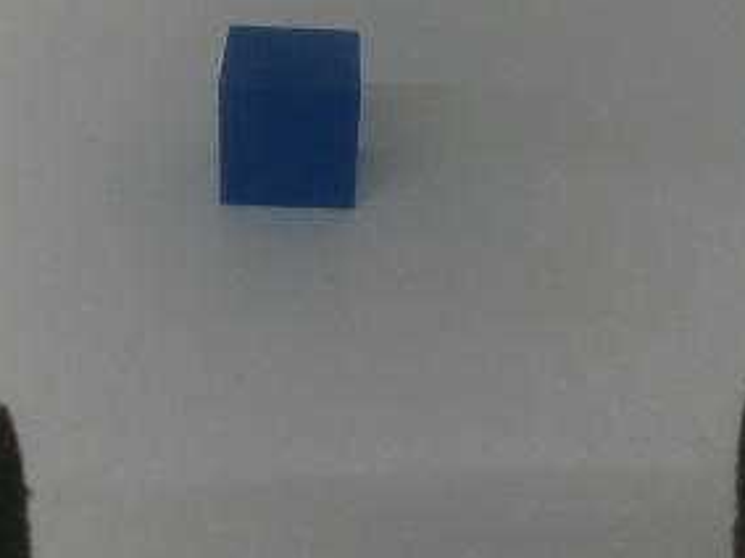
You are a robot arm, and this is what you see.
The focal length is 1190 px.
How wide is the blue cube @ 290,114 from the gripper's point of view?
4.9 centimeters
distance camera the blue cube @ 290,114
41.6 centimeters
